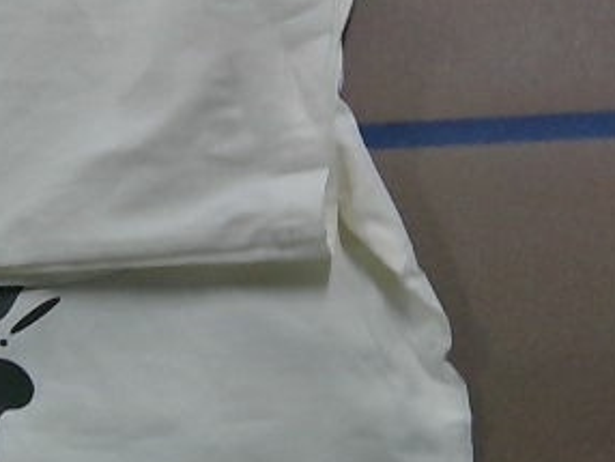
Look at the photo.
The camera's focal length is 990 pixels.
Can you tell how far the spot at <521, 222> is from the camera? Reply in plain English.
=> Roughly 34.9 cm from the viewpoint.
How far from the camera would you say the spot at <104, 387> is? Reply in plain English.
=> Maybe 34.8 cm.
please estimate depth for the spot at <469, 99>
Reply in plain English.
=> Estimated at 36.2 cm.
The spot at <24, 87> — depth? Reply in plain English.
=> It's about 37.8 cm away.
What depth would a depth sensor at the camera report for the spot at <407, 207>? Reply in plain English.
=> The spot at <407, 207> sits about 35.5 cm away.
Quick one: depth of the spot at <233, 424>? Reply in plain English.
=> Roughly 34.0 cm.
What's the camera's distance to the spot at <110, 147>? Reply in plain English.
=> The spot at <110, 147> sits about 36.8 cm away.
